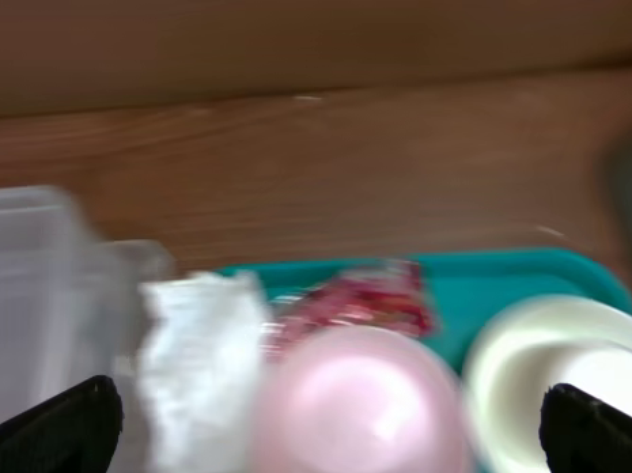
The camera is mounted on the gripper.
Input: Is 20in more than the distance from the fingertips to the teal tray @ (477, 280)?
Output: Yes
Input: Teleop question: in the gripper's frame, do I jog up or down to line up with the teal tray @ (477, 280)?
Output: Down
